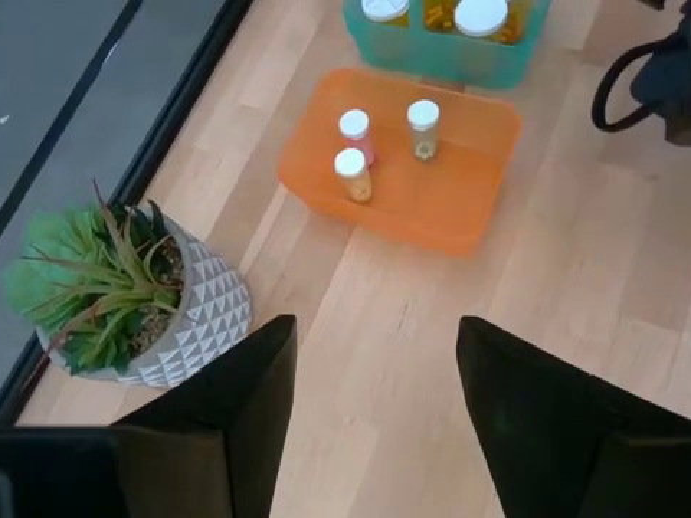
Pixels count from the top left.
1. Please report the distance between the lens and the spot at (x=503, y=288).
It's about 40.8 cm away.
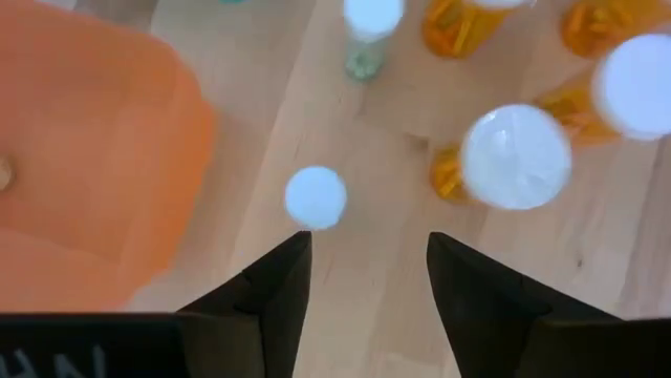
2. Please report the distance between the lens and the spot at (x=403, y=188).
It's about 20.9 cm away.
